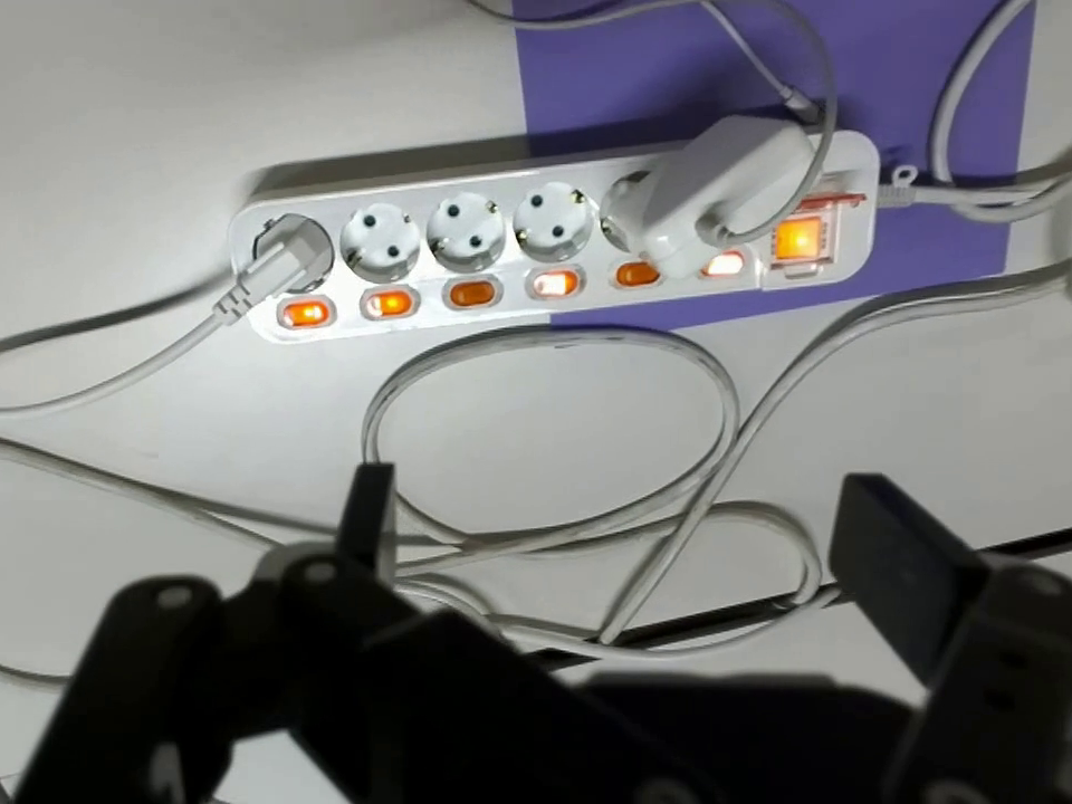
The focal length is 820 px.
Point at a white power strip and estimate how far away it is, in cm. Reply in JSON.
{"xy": [485, 243], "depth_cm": 41.3}
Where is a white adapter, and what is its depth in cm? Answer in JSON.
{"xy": [708, 191], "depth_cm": 31.7}
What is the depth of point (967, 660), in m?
0.091
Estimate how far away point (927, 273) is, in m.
0.456
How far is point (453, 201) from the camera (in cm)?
40.4
